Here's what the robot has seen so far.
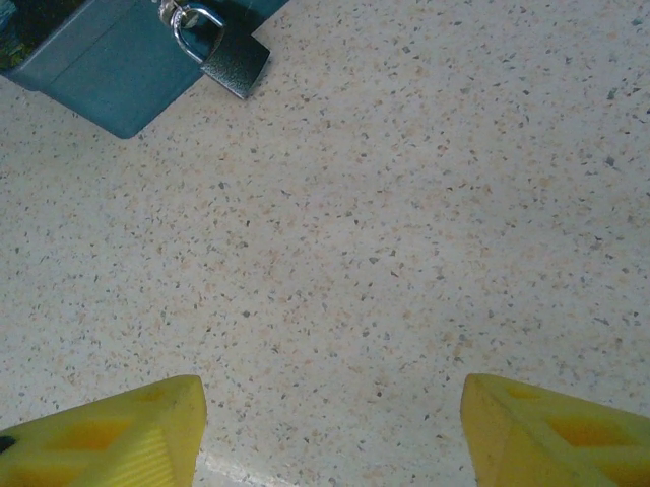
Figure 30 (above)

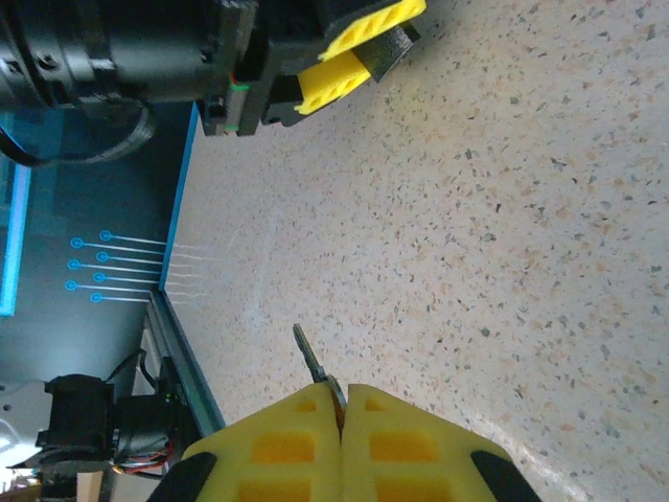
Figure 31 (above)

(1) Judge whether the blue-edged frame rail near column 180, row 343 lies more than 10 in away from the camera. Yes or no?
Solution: Yes
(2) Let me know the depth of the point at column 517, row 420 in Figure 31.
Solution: Somewhere near 5.6 in.
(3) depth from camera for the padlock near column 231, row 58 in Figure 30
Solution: I'd say 8.4 in.
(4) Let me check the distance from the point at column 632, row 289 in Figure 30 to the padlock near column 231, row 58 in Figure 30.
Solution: About 8.6 in, straight-line.
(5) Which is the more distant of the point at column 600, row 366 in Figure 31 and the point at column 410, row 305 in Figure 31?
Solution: That's the point at column 410, row 305 in Figure 31.
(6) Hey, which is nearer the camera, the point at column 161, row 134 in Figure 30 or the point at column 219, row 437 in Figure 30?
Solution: The point at column 219, row 437 in Figure 30, by the look of it.
